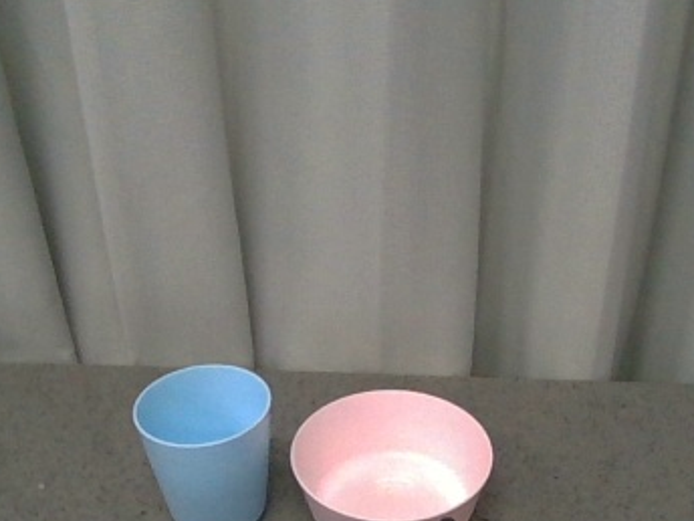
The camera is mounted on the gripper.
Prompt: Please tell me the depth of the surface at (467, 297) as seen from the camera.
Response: About 60.5 cm.

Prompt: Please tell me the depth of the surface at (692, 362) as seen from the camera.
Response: About 61.8 cm.

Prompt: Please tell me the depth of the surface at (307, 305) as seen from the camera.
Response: About 61.2 cm.

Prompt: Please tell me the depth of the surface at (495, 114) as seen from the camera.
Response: About 56.2 cm.

